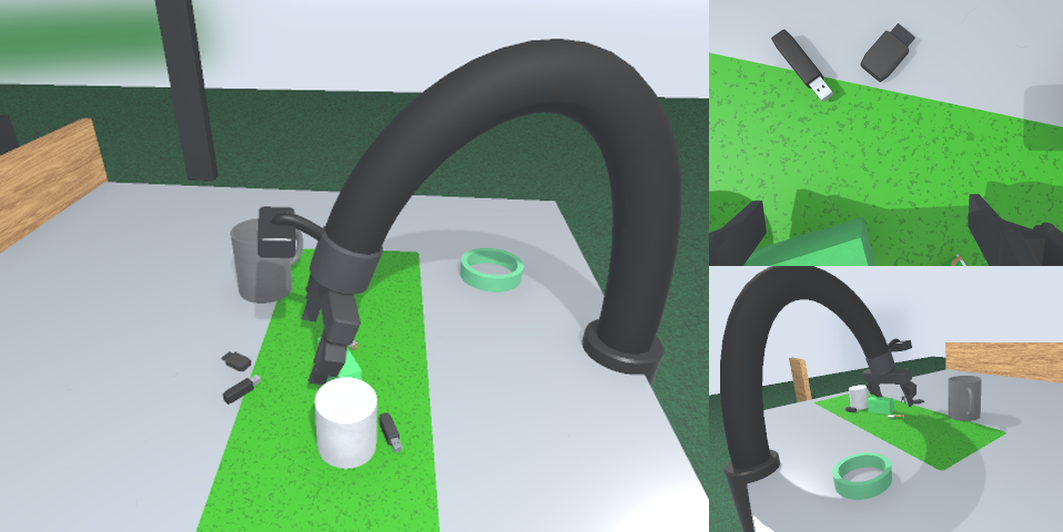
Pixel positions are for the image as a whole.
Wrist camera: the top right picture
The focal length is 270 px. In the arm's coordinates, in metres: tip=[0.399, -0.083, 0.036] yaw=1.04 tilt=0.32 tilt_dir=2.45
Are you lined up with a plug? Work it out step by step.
Plug: pixel (802, 64)
Spot straight below the gripper: (868, 205)
Offset right in the picture ≈ -0.036 m
Offset up in the picture ≈ 0.083 m
Picture right, in the arm's axes = (cos(yaw), sin(yaw)) = (cos(1.04), sin(1.04)) = (0.506, 0.862)
Picture up, in the arm's axes = (-sin(yaw), cos(yaw)) = (-0.862, 0.506)
Move = offset right × picture right + offset up × picture up = -0.036 × (0.506, 0.862) + 0.083 × (-0.862, 0.506) = (-0.090, 0.011) m
Goal = tip + move = (0.399, -0.083) + (-0.090, 0.011) = (0.309, -0.072) m
Distance to move = √((-0.090)² + 0.011²) = 0.091 m
Lined up (within 0.02 m)? 0.091 ≥ 0.02, so no
